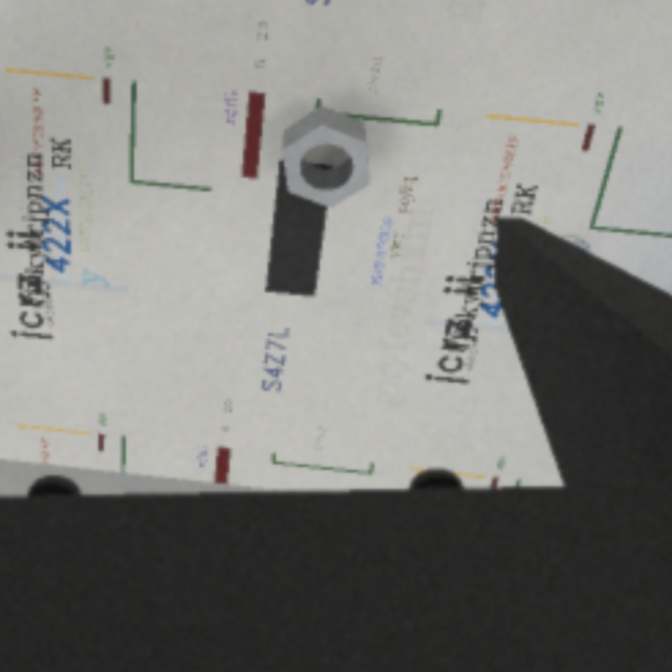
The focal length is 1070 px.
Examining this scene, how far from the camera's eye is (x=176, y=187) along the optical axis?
434 millimetres

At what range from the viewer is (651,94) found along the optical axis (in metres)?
0.412

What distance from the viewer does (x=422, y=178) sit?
0.433m

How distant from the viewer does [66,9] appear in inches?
15.15

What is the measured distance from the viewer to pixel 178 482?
68.90 inches

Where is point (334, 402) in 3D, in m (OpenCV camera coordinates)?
(-0.002, 0.030, 0.508)

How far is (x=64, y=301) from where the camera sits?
47.1 centimetres

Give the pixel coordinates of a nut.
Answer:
(318,178)

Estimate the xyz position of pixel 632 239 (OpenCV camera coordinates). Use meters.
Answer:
(0.120, -0.041, 0.452)

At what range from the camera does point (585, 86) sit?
16.10 inches

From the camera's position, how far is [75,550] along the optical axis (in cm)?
8.4
